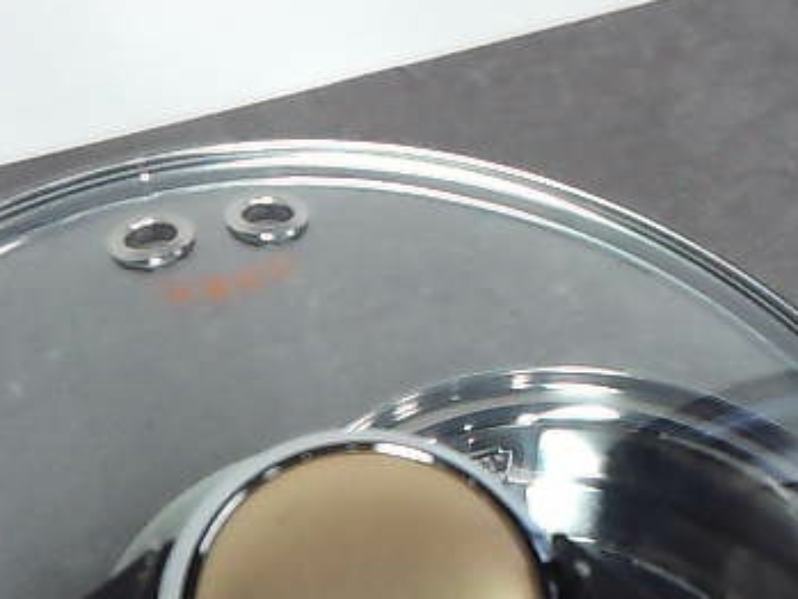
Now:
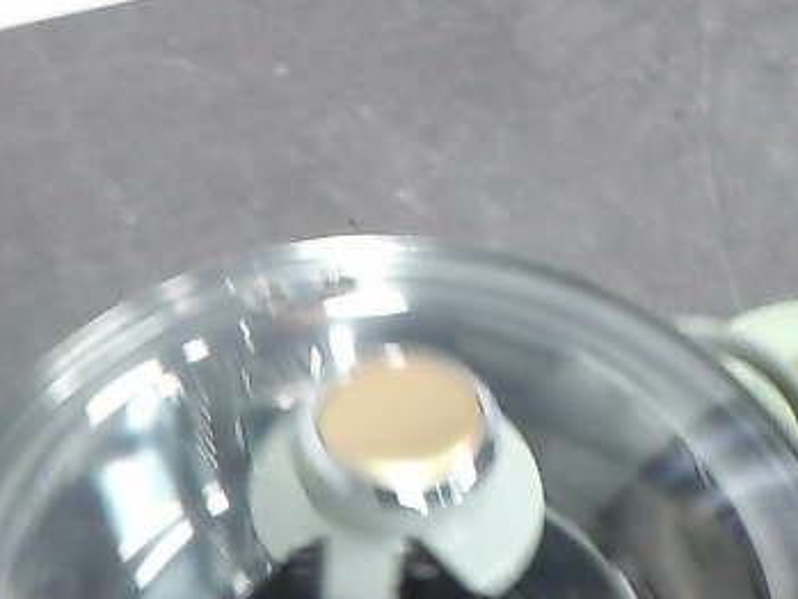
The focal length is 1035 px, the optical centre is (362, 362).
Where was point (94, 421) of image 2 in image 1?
hidden
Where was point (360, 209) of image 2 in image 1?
[523, 296]
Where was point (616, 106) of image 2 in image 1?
[766, 196]
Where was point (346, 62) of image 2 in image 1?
[505, 152]
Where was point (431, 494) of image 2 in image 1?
moved
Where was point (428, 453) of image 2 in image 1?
moved
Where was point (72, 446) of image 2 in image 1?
hidden
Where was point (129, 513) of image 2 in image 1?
hidden
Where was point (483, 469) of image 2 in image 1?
moved
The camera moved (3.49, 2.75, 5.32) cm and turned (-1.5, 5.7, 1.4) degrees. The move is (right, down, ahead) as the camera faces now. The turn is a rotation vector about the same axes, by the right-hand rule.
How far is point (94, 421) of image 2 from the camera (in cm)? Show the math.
Same point in image 1: hidden, so can't triangulate
Estimated depth ~ 31.7 cm
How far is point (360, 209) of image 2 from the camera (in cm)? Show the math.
Same point in image 1: (523, 296)
Lens distortion: small
Without the rotation = (523, 296) rotated by (1.5, -5.7, -1.4) degrees = (417, 267)
Shift in y = 267 - 209 = 58 px
Pixels from centre = 267 - 362 = -95 px
Depth = (focal length * move down - pixels from centre * move ahead) / shift = (1035 * 2.75 - (-95) * 5.32) / 58 = (2846.25 - (-505.4)) / 58 = 3351.65 / 58 = 57.8 cm
